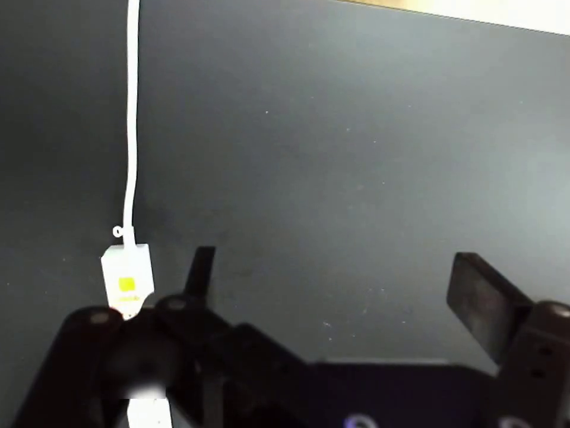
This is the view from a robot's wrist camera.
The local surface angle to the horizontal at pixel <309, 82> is 0°.
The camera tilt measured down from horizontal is 71°.
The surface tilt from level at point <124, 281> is 2°.
